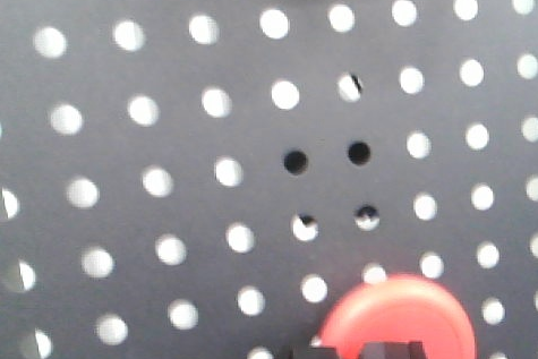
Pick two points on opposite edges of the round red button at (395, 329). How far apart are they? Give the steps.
Real size ≈ 3.9 cm
Opposite edges: (330, 312), (477, 352)
Size in pixels = sqrt((477 - 330)^2 + (352 - 312)^2) = 152 px
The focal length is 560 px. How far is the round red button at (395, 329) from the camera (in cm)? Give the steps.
Distance = focal length * real size / size in pixels = 560 * 3.9 / 152 = 14.4 cm
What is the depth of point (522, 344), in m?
0.158
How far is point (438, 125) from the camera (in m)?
0.144
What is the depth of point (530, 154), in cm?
15.1
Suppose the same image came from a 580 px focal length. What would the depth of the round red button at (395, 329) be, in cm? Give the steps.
Distance = focal length * real size / size in pixels = 580 * 3.9 / 152 = 14.9 cm
